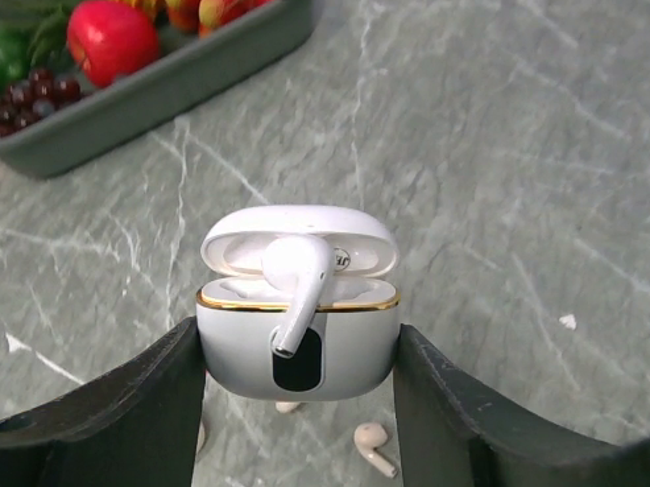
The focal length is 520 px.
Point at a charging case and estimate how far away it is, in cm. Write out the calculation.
Pixel: (343, 359)
Endpoints: (197, 303), (398, 303)
Span in the image = 398 - 197 = 201 px
Real span ≈ 5.1 cm
Distance from the camera = focal length * real span / span in the image = 520 * 5.1 / 201 = 13.2 cm
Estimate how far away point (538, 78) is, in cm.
40.3
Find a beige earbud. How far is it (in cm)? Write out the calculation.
Pixel: (369, 436)
Endpoints: (364, 424), (390, 476)
Span in the image = sqrt((390 - 364)^2 + (476 - 424)^2) = 58 px
Real span ≈ 3.1 cm
Distance from the camera = focal length * real span / span in the image = 520 * 3.1 / 58 = 27.8 cm
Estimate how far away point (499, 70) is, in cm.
41.6
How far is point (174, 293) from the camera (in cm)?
37.5
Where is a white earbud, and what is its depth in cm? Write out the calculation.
Pixel: (298, 263)
Endpoints: (298, 235), (298, 346)
Span in the image = 346 - 235 = 111 px
Real span ≈ 2.8 cm
Distance from the camera = focal length * real span / span in the image = 520 * 2.8 / 111 = 13.1 cm
